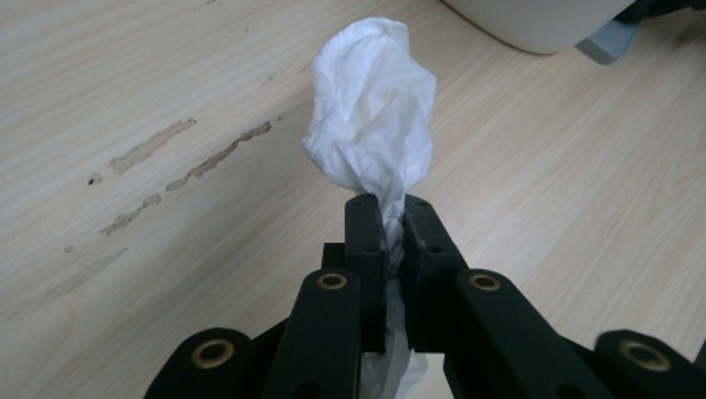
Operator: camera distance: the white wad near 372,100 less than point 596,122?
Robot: Yes
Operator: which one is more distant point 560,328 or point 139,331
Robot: Point 560,328
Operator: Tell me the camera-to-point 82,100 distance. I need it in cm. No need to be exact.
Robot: 17 centimetres
